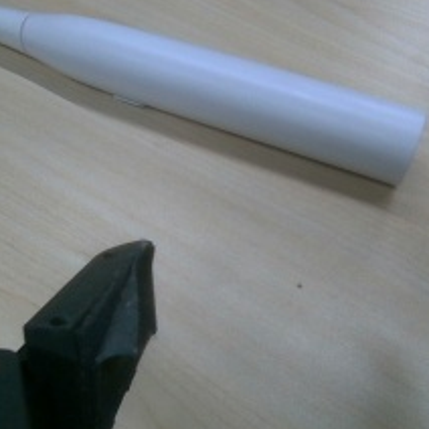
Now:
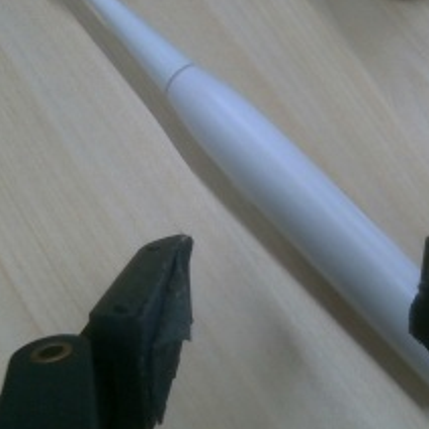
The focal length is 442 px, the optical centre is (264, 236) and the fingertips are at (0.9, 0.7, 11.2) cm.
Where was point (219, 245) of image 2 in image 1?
[146, 163]
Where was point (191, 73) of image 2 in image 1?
[33, 19]
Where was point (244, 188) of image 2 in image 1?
[139, 93]
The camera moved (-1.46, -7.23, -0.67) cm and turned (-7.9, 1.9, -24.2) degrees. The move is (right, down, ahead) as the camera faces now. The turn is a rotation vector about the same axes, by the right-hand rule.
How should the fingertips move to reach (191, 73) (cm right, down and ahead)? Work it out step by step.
In image 1: (33, 19)
Lens distortion: small
Corrected for the turn = (33, 19) rotated by (7.9, -1.9, 24.2) degrees = (127, -156)
Shift in y = -156 − 73 = -229 px
Pixels from centre = -156 − 236 = -392 px
Depth = (focal length × move down − pixels from centre × move ahead) / shift = (442 × (-7.23) − (-392) × (-0.67)) / (-229) = (-3195.66 − 262.64) / (-229) = -3458.3 / (-229) = 15.1 cm
Right of the camera = (x − centre x) × depth / focal length = (191 − 264) × 15.1 / 442 = -2.5 cm
Down from the camera = (y − centre y) × depth / focal length = (73 − 236) × 15.1 / 442 = -5.6 cm
From the fingertips = (right, down, depth) − fingertips = (-2.5, -5.6, 15.1) − (0.9, 0.7, 11.2) = (-3.4, -6.3, 3.9) cm
Is that point where the fingertips would close? no
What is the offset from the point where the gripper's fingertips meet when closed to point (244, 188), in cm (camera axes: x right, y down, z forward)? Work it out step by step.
In image 1: (139, 93)
Lens distortion: small
Corrected for the turn = (139, 93) rotated by (7.9, -1.9, 24.2) degrees = (203, -24)
Shift in y = -24 − 188 = -212 px
Pixels from centre = -24 − 236 = -260 px
Depth = (focal length × move down − pixels from centre × move ahead) / shift = (442 × (-7.23) − (-260) × (-0.67)) / (-212) = (-3195.66 − 174.2) / (-212) = -3369.86 / (-212) = 15.9 cm
Right of the camera = (x − centre x) × depth / focal length = (244 − 264) × 15.9 / 442 = -0.7 cm
Down from the camera = (y − centre y) × depth / focal length = (188 − 236) × 15.9 / 442 = -1.7 cm
From the fingertips = (right, down, depth) − fingertips = (-0.7, -1.7, 15.9) − (0.9, 0.7, 11.2) = (-1.6, -2.4, 4.7) cm
Is that point where the fingertips would close? no
